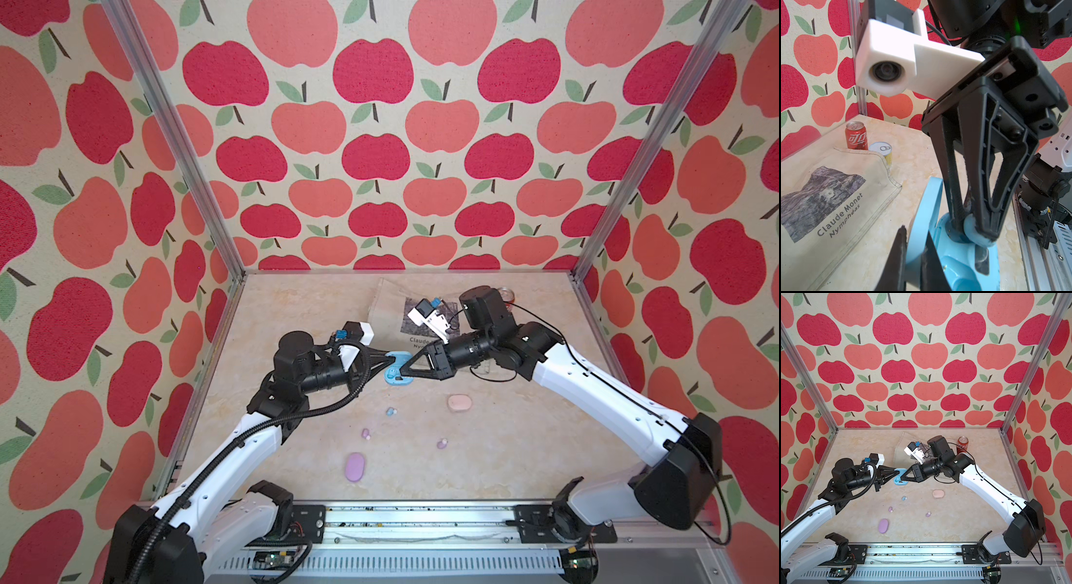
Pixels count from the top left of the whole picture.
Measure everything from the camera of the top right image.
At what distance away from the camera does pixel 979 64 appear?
111 mm

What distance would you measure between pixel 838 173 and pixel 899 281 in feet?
1.317

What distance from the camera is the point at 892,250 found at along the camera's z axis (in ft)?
0.244

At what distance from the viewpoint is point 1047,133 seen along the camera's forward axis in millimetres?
117

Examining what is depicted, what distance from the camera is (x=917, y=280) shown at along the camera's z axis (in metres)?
0.072

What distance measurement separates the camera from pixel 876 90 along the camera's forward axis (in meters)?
0.089

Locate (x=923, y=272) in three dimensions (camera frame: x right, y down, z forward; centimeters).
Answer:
(-0.1, 4.7, 6.5)

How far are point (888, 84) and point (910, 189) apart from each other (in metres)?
0.415

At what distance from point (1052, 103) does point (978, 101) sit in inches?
1.86

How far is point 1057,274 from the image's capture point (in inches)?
14.20

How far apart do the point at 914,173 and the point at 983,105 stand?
0.455m

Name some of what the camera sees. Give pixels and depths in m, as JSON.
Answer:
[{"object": "cola can", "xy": [857, 137], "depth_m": 0.487}, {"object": "held blue earbud", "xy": [970, 225], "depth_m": 0.092}]

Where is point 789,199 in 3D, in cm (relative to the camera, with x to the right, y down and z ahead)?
(-28.9, 10.5, 31.9)

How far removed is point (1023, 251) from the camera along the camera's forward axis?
385mm

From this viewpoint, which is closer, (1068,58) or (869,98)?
(1068,58)

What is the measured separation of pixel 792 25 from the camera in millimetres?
476

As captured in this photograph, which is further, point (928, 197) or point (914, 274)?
point (928, 197)

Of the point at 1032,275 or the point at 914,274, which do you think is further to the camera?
the point at 1032,275
